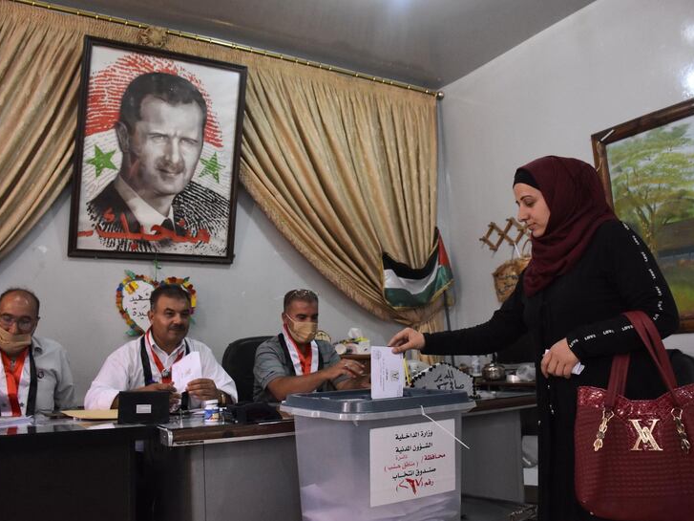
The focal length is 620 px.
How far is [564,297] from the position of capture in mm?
1770

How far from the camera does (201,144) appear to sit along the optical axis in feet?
13.2

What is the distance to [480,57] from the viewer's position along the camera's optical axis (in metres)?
4.85

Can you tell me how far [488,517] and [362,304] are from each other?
260 centimetres

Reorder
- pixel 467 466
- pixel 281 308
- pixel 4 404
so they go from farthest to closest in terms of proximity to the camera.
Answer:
pixel 281 308, pixel 4 404, pixel 467 466

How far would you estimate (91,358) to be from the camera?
3698mm

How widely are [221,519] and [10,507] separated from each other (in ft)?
1.89

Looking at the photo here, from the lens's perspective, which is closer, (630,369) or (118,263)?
(630,369)

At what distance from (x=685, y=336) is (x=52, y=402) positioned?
342 cm

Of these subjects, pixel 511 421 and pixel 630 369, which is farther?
pixel 511 421

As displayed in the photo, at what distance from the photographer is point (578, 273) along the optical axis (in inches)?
69.1

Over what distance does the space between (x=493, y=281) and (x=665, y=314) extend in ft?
10.5

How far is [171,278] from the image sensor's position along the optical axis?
3.91 meters

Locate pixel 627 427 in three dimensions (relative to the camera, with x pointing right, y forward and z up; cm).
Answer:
(69, 153, -41)

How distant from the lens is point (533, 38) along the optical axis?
178 inches

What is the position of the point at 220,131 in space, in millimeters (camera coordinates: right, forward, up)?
(-842, 4096, 854)

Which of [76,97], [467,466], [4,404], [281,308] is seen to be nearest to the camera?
[467,466]

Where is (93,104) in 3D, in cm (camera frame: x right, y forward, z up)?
(-152, 368, 93)

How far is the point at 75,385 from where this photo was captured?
12.0 feet

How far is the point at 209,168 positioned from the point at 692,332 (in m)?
3.04

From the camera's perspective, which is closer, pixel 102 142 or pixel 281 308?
pixel 102 142

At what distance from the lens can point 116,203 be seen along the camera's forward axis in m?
3.77

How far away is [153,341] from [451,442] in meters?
1.79
